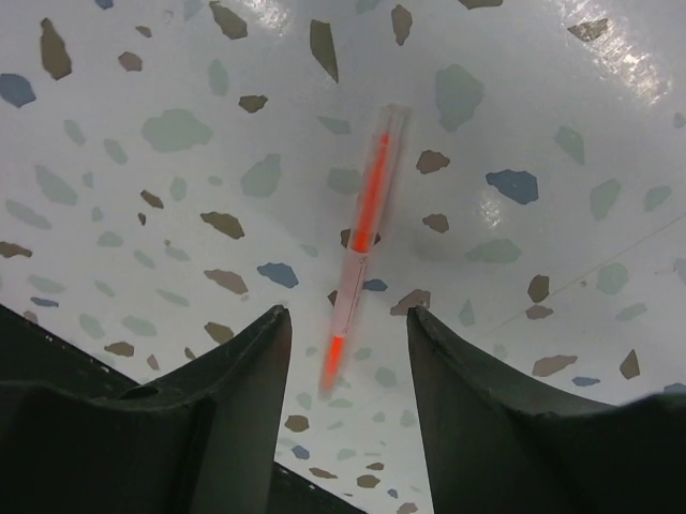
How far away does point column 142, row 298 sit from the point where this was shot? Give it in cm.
21.2 centimeters.
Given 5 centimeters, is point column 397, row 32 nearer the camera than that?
No.
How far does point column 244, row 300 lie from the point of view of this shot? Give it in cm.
20.0 centimeters.
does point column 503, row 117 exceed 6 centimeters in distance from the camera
Yes.
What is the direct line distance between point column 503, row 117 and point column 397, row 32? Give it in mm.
42 millimeters.
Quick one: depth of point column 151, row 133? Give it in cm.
15.7 centimeters.
